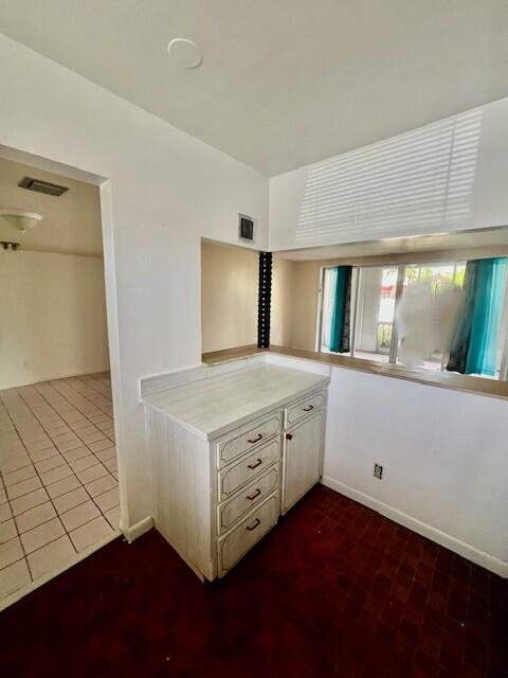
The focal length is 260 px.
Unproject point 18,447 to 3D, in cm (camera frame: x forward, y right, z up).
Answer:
(233, -212, -98)

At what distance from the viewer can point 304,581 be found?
1295mm

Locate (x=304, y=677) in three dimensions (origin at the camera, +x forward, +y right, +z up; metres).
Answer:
(0.95, 0.19, -1.25)

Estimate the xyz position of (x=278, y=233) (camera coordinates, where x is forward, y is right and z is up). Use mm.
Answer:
(2123, 205, 867)

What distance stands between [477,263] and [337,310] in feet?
6.06

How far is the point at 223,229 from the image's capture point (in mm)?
1794

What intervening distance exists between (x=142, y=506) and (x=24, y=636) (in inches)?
23.5

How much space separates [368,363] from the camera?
188 centimetres

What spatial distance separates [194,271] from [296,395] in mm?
1005

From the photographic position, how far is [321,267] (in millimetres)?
4035

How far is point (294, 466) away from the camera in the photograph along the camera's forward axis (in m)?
1.64

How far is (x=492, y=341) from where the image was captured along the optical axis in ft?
8.59

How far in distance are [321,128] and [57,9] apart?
121 cm

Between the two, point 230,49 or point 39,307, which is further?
point 39,307

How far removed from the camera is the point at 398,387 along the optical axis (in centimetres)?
161

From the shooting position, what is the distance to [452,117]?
4.36 feet

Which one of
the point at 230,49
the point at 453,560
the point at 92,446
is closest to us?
the point at 230,49

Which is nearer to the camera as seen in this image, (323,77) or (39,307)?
(323,77)

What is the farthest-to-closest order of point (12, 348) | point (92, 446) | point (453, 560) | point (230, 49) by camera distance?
point (12, 348) → point (92, 446) → point (453, 560) → point (230, 49)

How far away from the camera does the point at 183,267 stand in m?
1.58

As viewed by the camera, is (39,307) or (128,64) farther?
(39,307)

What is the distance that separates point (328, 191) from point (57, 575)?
2.74 meters

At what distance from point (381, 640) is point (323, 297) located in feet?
11.9
